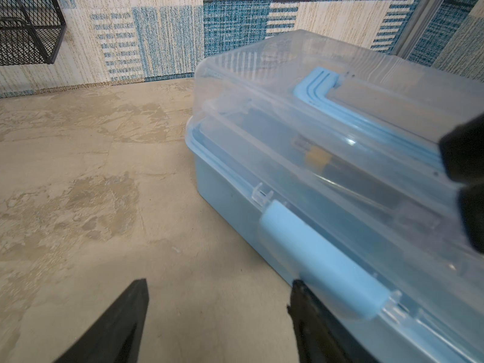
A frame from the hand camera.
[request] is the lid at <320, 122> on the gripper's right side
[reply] Yes.
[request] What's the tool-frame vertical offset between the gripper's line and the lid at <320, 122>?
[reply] 64 millimeters up.
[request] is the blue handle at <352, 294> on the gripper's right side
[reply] Yes.
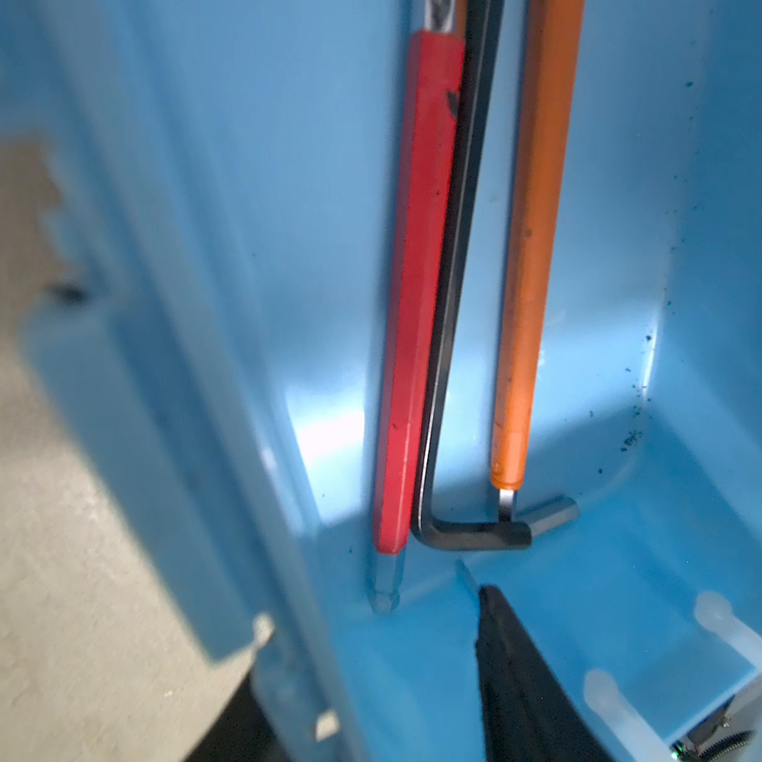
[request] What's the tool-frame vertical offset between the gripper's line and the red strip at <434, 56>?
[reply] 102 millimeters up.
